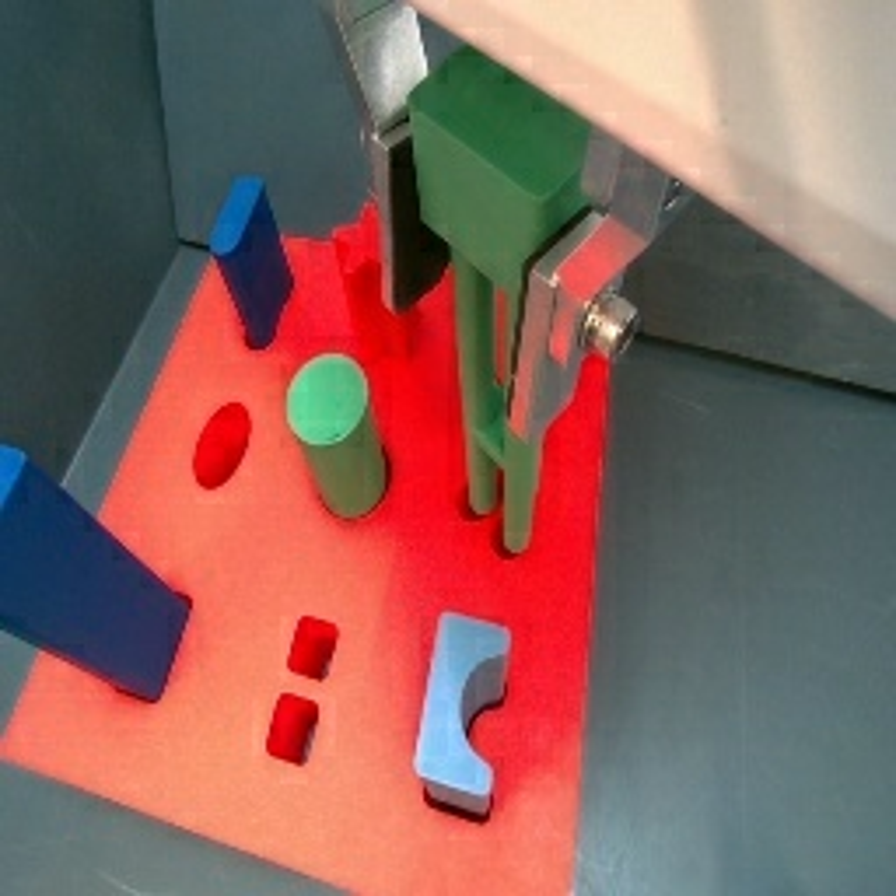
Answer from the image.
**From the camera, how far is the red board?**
247 millimeters

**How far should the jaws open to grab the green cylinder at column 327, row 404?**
30 millimeters

